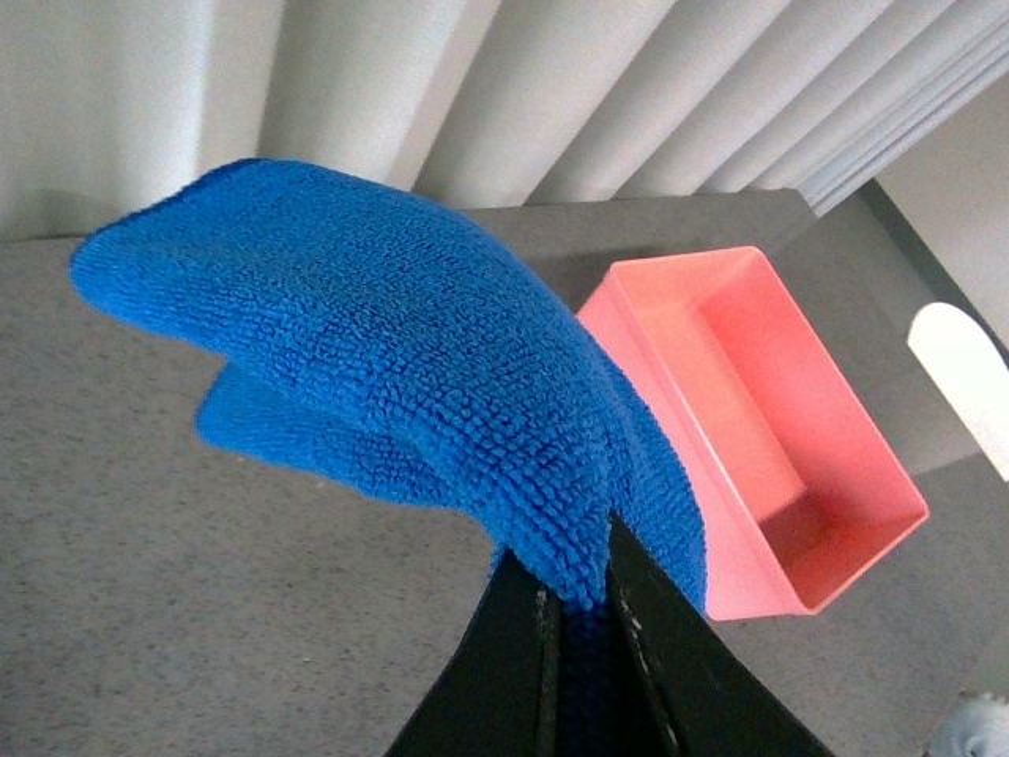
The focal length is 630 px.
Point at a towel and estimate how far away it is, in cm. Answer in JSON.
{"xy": [409, 361], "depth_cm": 10.2}
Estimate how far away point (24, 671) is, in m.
0.325
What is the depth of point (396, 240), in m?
0.142
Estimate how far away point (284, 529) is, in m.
0.423
